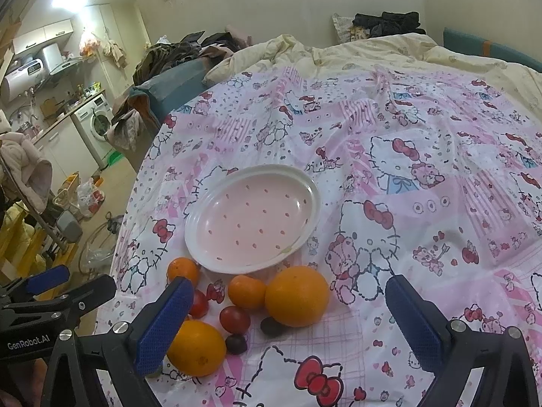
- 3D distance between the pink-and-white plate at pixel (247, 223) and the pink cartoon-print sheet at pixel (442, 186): 29.4 cm
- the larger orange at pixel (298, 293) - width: 6.0 cm
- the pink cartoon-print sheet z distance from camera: 28.5 cm
